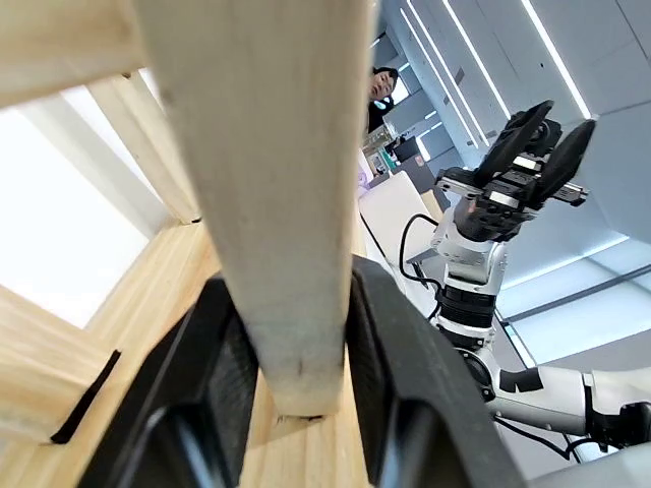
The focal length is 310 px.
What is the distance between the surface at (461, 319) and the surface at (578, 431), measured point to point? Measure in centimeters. 18.3
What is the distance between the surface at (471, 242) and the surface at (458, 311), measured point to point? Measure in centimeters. 10.9
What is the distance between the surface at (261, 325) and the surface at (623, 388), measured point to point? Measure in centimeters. 48.7
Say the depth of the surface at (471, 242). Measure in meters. 0.329
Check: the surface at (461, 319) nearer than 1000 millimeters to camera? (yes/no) Yes
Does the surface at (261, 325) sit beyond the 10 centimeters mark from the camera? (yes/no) No
